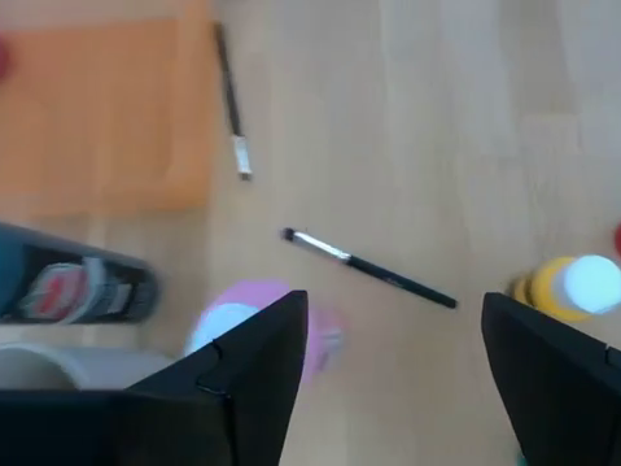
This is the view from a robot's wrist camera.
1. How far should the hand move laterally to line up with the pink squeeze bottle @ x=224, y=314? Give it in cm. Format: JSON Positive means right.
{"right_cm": -5.3}
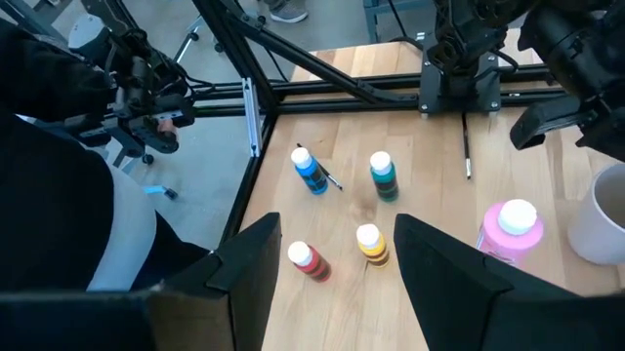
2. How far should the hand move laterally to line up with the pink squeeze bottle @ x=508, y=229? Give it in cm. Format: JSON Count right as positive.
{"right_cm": 17.1}
